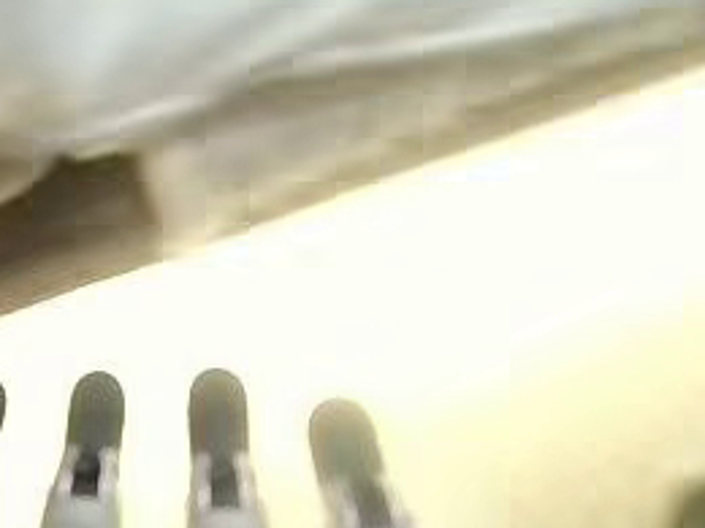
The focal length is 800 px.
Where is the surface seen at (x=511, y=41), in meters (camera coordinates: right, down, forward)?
(0.049, -0.074, 0.326)

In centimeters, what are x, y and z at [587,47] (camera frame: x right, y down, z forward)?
(7.8, -7.5, 35.0)

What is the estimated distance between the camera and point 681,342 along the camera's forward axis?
0.56 metres

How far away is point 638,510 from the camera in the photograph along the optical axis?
518 mm

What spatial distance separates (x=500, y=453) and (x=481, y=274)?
0.11m

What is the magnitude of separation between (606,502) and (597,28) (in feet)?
0.92

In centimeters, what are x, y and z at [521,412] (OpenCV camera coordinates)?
(9.5, 8.8, 52.0)

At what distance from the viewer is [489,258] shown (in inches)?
21.46

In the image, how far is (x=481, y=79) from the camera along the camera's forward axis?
326mm

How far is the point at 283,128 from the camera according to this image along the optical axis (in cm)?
29.0

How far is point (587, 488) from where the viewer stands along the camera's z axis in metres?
0.52

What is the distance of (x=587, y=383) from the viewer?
536 millimetres

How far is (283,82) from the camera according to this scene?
0.908ft

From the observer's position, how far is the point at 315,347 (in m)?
0.49
